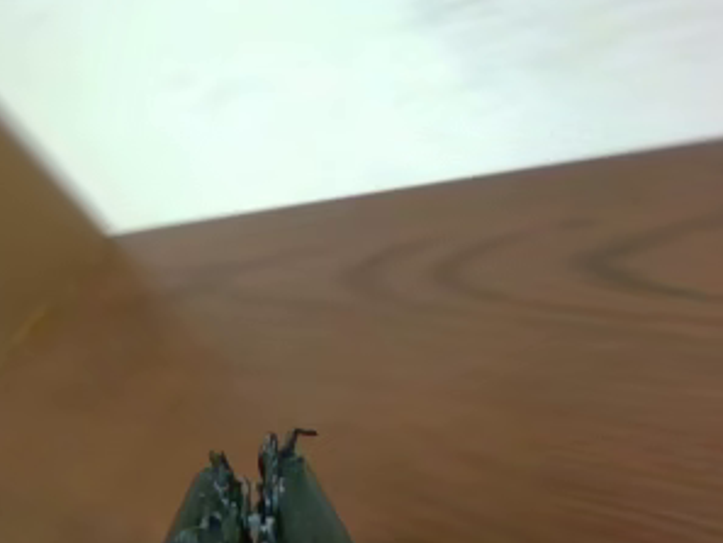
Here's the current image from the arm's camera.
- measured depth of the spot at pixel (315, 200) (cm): 76.8
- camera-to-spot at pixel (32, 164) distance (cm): 94.6
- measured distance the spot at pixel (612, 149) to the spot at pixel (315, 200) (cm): 29.2
